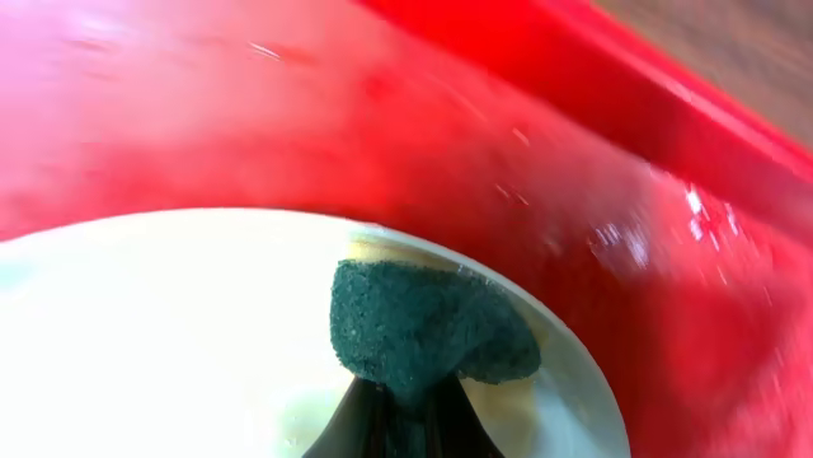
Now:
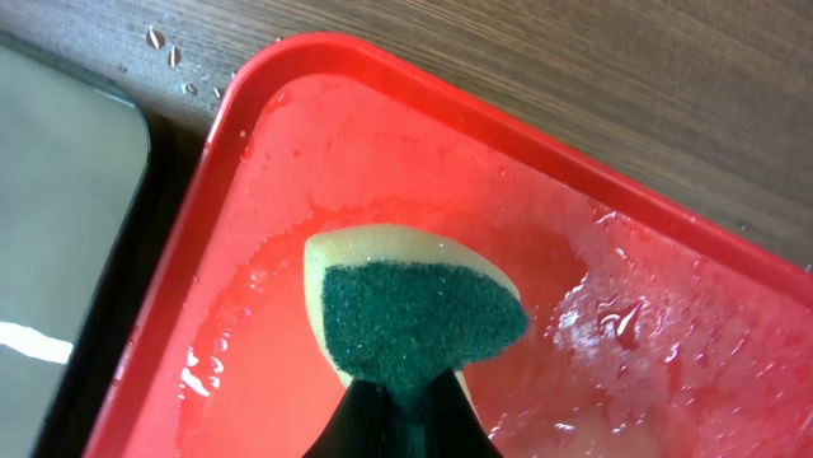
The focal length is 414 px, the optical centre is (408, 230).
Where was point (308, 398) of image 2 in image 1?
out of view
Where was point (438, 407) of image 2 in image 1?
on the gripper
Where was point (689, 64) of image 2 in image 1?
out of view
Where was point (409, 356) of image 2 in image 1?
moved
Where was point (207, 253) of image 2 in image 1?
out of view
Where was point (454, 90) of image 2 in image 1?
out of view
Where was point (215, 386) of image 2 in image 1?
out of view
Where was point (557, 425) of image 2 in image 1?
out of view
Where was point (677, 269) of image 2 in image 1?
out of view
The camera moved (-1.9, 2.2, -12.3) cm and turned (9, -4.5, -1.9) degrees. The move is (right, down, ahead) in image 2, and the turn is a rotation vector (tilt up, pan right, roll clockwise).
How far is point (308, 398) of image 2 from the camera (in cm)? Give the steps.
Match in image 1: out of view, so can't triangulate
Estimated depth ≈ 21.9 cm
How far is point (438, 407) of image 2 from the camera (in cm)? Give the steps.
Match in image 1: it moves with the camera, so can't triangulate
Estimated depth ≈ 7.1 cm
